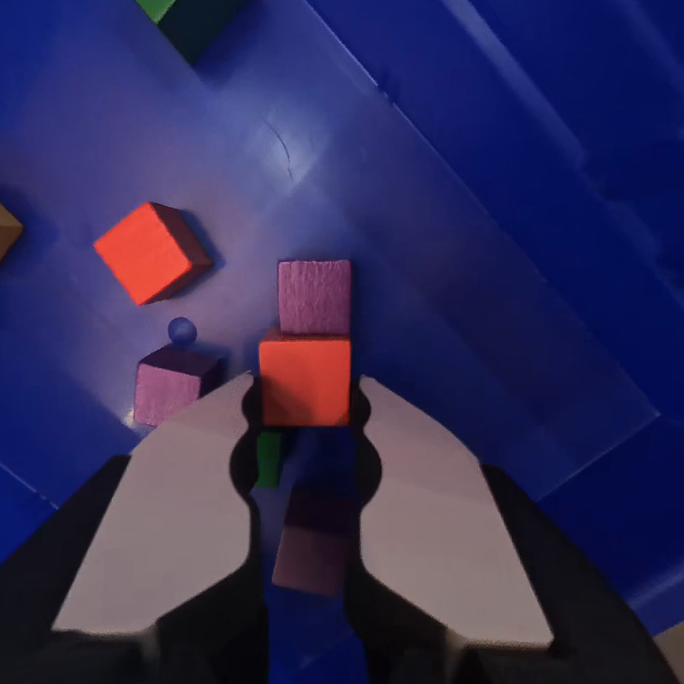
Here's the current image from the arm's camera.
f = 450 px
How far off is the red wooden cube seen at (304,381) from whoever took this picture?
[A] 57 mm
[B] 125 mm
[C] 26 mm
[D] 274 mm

[B] 125 mm

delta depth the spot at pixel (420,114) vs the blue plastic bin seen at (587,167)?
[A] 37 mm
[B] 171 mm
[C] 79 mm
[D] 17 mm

[A] 37 mm

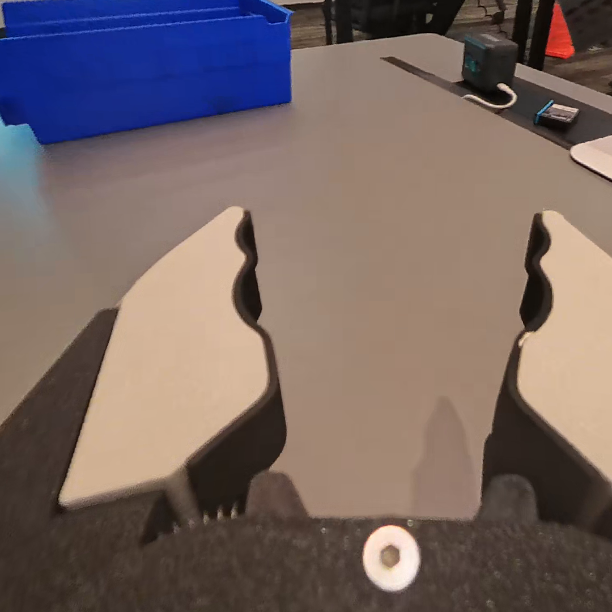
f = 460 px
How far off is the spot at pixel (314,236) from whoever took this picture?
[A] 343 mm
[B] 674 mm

[A] 343 mm

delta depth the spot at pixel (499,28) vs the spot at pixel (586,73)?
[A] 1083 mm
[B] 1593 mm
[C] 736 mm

[A] 1083 mm

